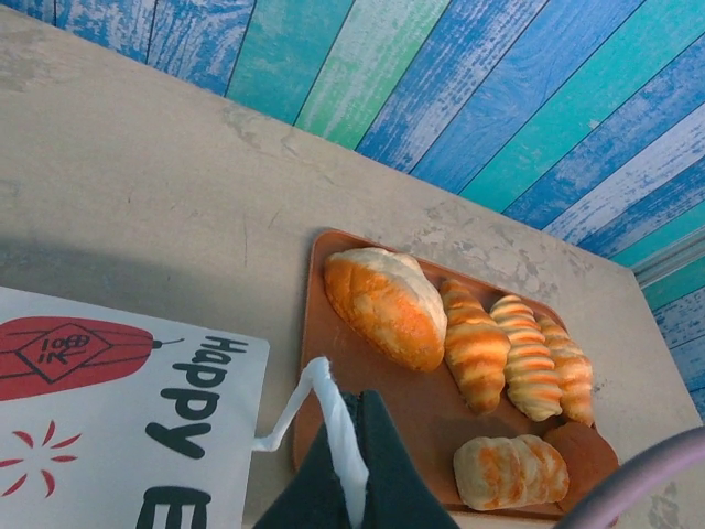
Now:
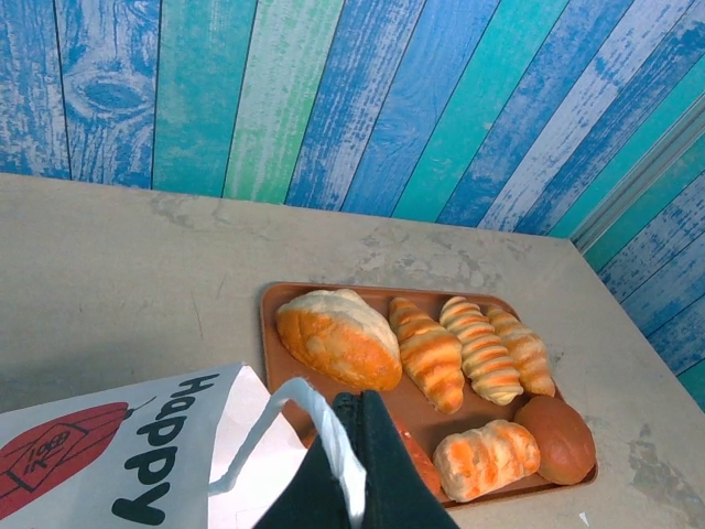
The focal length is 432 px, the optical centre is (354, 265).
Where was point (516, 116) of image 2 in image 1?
[627, 121]
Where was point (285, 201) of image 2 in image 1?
[357, 148]
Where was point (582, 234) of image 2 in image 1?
[646, 268]
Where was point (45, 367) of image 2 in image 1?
[82, 249]
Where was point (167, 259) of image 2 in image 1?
[227, 173]
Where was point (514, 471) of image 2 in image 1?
[540, 493]
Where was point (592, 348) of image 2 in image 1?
[632, 388]
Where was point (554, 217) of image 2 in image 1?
[624, 243]
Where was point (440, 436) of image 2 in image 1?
[467, 436]
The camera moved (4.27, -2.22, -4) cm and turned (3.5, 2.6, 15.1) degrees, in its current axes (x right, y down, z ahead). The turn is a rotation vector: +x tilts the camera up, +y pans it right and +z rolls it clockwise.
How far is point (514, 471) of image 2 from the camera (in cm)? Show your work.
In image 1: (540, 493)
Lens distortion: small
With the camera's turn undone = (540, 493) rotated by (-3.5, -2.6, -15.1) degrees = (579, 467)
Parallax in x = 579 - 514 = 65 px
Pixels from centre = 579 - 354 = 225 px
Depth = (focal length * move right - pixels from centre * move ahead) / parallax = (432 * 4.27 - 225 * (-4)) / 65 = (1844.64 - (-900)) / 65 = 2744.64 / 65 = 42.2 cm
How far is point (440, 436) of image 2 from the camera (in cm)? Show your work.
In image 1: (467, 436)
Lens distortion: small
With the camera's turn undone = (467, 436) rotated by (-3.5, -2.6, -15.1) degrees = (493, 431)
Parallax in x = 493 - 440 = 53 px
Pixels from centre = 493 - 354 = 139 px
Depth = (focal length * move right - pixels from centre * move ahead) / parallax = (432 * 4.27 - 139 * (-4)) / 53 = (1844.64 - (-556)) / 53 = 2400.64 / 53 = 45.3 cm
